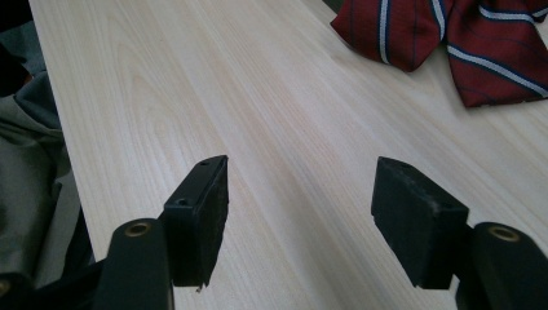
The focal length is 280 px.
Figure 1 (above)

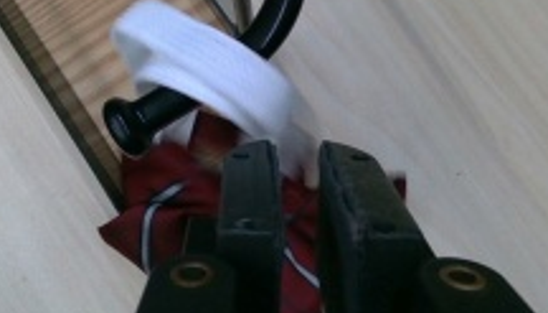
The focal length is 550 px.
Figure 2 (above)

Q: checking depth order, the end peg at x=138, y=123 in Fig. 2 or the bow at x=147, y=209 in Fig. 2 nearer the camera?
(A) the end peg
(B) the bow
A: A
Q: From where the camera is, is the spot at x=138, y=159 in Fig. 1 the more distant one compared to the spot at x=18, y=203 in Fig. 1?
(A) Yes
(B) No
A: B
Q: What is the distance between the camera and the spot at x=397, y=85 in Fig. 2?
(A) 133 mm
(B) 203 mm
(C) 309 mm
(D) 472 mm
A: C
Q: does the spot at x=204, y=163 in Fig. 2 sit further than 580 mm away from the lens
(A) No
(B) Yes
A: A
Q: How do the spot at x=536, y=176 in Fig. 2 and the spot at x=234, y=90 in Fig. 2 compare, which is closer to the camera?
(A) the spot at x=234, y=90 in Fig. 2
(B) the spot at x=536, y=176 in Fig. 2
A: A
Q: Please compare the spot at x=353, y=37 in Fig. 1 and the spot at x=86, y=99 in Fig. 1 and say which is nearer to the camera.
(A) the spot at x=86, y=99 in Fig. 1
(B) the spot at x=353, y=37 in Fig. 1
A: B
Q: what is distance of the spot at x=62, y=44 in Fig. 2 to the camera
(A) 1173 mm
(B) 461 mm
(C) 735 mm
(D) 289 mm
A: D
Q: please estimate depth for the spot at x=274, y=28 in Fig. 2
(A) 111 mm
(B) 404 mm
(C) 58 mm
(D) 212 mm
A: A
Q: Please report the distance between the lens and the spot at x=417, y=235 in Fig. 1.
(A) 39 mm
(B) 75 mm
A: B
